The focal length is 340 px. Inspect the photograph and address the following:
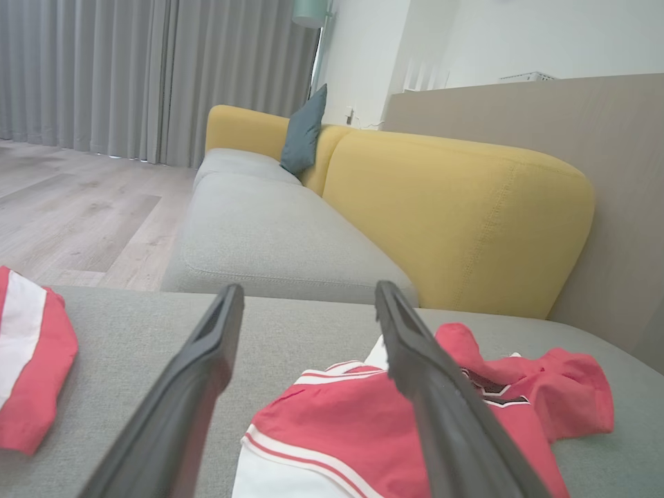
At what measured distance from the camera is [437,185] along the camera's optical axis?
86.4 centimetres

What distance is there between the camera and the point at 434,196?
0.866 meters

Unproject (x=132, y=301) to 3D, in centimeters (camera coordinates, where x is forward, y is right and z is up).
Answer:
(40.7, -25.3, -6.7)

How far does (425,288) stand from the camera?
2.758 feet

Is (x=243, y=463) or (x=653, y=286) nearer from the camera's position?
(x=243, y=463)

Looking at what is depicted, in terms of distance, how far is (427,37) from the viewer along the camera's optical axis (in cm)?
184.6

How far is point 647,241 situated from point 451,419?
902mm

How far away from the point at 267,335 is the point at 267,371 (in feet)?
0.214

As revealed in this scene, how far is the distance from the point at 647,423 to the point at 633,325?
1.298ft

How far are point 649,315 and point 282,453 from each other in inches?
31.84

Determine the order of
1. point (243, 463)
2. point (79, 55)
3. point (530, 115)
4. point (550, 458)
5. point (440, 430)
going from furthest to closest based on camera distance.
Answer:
point (79, 55) → point (530, 115) → point (550, 458) → point (243, 463) → point (440, 430)

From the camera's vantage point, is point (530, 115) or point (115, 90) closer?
point (530, 115)

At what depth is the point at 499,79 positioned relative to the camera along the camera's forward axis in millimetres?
1515

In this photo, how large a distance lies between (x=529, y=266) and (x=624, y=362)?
246 mm

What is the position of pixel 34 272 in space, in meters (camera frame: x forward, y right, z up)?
(1.047, -1.003, -0.076)

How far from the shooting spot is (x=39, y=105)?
2.903 meters

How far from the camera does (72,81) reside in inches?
115.59

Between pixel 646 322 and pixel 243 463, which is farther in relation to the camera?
pixel 646 322

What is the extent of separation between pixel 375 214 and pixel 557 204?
20.68 inches

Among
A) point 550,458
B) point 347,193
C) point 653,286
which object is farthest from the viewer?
point 347,193

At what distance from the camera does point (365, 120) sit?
7.043 ft

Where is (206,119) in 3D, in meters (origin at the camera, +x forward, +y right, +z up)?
(3.398, -1.276, 1.321)

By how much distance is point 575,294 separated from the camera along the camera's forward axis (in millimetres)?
835
